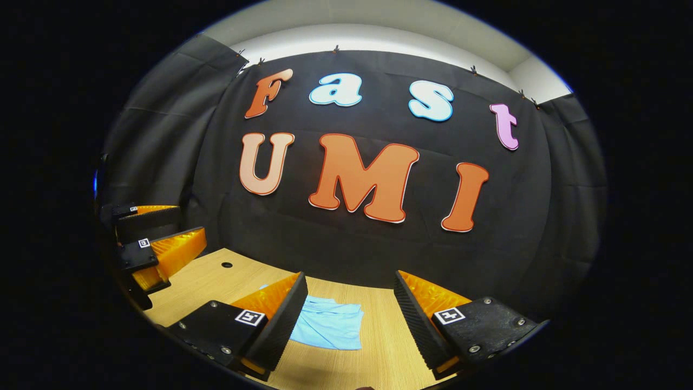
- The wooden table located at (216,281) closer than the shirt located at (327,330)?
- no
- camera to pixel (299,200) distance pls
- 62.6 centimetres
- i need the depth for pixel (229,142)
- 64.0 centimetres
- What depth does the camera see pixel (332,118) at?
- 59.4 centimetres
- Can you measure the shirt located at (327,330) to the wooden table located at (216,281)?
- 43.4 centimetres
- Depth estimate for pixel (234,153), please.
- 65.4 centimetres
